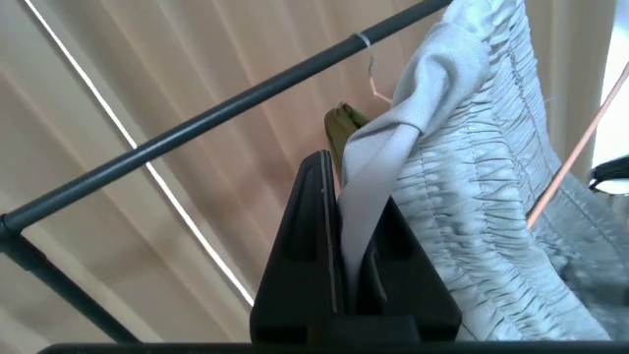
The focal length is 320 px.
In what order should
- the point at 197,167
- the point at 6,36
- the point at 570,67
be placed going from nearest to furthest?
the point at 6,36
the point at 197,167
the point at 570,67

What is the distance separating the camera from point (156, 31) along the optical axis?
0.532m

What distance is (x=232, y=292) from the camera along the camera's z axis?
807 millimetres

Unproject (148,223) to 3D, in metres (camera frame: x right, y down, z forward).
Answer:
(-0.345, 0.099, 0.662)

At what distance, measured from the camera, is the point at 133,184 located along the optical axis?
616 millimetres

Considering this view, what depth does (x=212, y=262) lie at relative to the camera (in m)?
0.752

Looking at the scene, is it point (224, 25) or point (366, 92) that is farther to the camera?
point (366, 92)

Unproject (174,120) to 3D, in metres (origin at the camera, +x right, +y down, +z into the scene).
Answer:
(-0.263, -0.107, 0.599)

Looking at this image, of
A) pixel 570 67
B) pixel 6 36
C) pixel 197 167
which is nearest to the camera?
pixel 6 36

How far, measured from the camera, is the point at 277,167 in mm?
735

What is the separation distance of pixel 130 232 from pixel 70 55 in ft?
1.149

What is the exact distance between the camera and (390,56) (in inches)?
28.96

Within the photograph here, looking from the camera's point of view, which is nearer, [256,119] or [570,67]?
[256,119]

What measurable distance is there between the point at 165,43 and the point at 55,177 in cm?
30.4

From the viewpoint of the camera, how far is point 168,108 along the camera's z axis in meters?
0.586

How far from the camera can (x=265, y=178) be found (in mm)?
730

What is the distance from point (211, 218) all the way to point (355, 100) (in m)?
0.428

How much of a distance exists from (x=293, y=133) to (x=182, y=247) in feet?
1.180

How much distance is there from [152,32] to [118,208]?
0.344 metres

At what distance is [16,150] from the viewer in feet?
1.667

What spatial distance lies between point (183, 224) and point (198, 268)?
12.9cm

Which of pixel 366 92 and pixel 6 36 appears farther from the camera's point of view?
pixel 366 92

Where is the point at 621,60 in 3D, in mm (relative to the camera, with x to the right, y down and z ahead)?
(990, -372, 1005)
